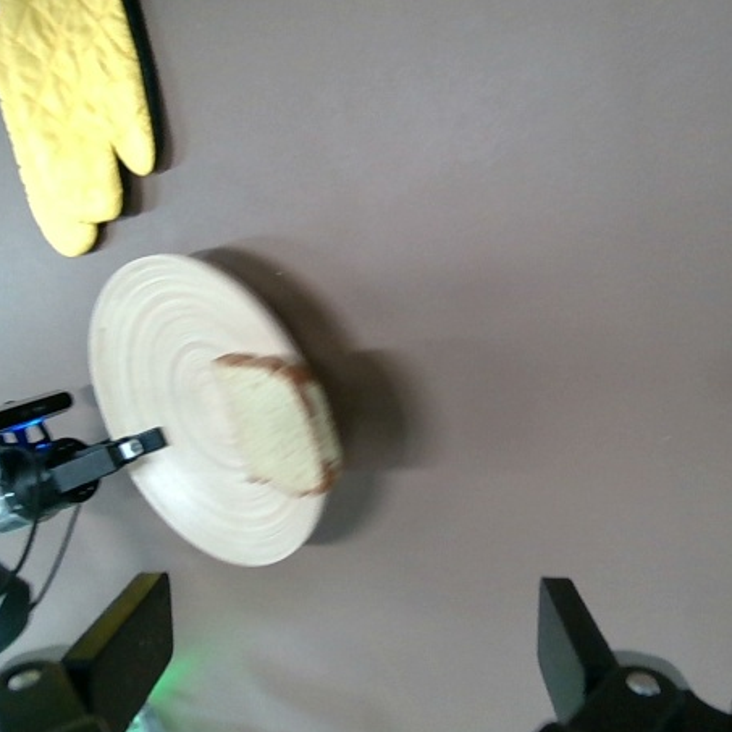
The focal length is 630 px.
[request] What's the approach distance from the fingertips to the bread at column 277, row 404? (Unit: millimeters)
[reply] 382mm.
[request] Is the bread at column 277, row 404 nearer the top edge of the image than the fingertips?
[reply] Yes.
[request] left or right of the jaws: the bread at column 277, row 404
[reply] Left.
